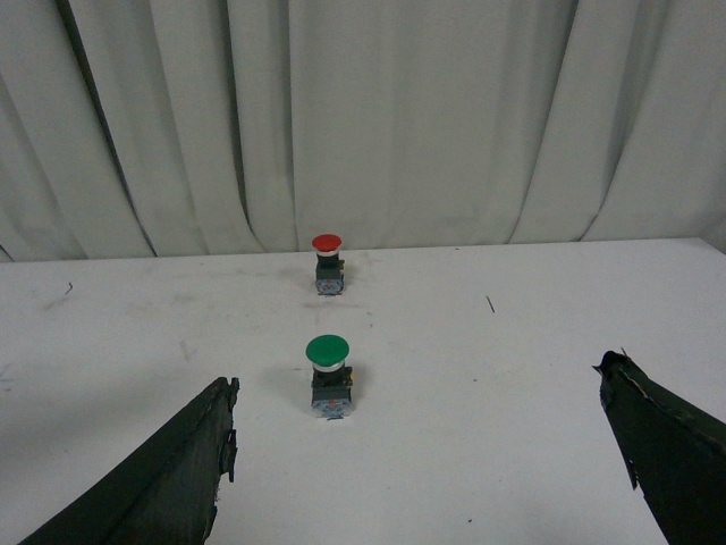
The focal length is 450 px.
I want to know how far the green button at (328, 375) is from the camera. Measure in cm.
The camera is 40.6 cm from the green button at (328, 375).
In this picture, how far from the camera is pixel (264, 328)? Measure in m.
The camera is 0.555 m from pixel (264, 328).
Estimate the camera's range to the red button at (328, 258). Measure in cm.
I'd estimate 58.3 cm.
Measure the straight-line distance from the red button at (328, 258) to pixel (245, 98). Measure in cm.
Just about 22.7 cm.
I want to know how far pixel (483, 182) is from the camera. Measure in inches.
The camera is 25.7 in from pixel (483, 182).
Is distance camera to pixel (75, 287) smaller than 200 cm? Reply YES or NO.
YES
